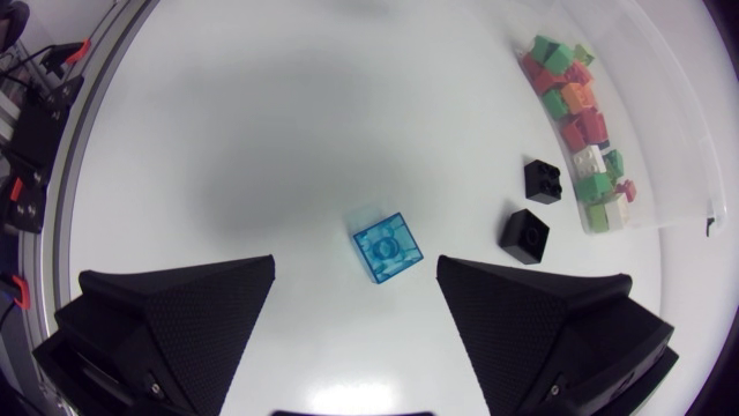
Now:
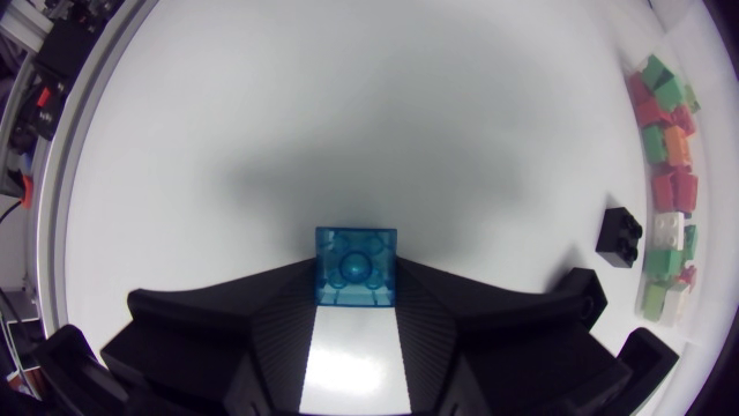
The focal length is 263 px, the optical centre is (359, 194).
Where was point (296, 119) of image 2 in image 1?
[280, 169]
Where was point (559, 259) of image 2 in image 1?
[499, 211]
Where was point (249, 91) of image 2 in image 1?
[235, 155]
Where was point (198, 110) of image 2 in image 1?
[193, 179]
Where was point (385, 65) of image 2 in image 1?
[332, 114]
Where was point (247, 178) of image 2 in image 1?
[256, 222]
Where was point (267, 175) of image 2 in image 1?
[271, 215]
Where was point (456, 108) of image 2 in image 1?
[390, 132]
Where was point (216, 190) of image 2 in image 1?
[232, 238]
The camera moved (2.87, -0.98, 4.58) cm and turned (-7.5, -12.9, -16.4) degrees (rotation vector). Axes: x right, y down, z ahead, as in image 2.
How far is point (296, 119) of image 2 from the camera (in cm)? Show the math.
Match in image 1: (280, 169)
Lens distortion: small
Corrected for the turn = (280, 169) rotated by (7.5, 12.9, 16.4) degrees = (354, 123)
Parallax in x = 354 - 296 = 58 px
Pixels from centre = 354 - 359 = -5 px
Depth = (focal length × move right - pixels from centre × move ahead) / parallax = (263 × 2.87 - (-5) × 4.58) / 58 = (754.81 - (-22.9)) / 58 = 777.71 / 58 = 13.4 cm
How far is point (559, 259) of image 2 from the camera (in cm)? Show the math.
Match in image 1: (499, 211)
Lens distortion: too large to triangulate
Depth ≈ 11.8 cm
